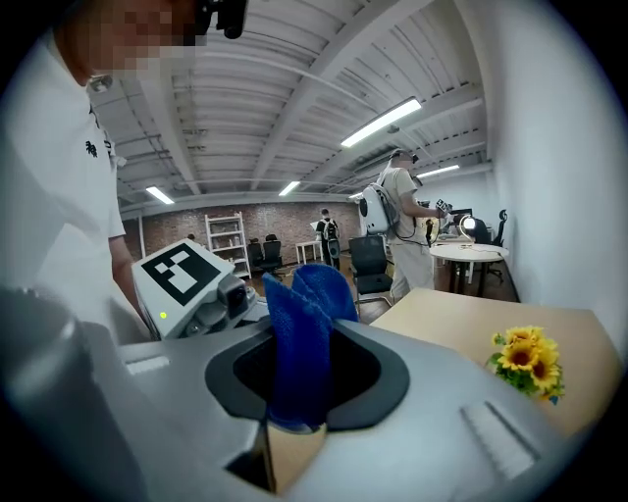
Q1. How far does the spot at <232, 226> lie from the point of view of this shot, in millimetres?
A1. 3713 mm

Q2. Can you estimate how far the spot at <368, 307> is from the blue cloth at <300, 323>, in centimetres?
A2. 205.7 cm

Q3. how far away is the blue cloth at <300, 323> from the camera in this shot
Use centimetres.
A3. 7.9 cm

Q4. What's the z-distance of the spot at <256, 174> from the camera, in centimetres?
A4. 306.9 cm

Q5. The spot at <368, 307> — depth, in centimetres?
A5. 183.8 cm

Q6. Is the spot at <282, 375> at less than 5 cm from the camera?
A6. nope

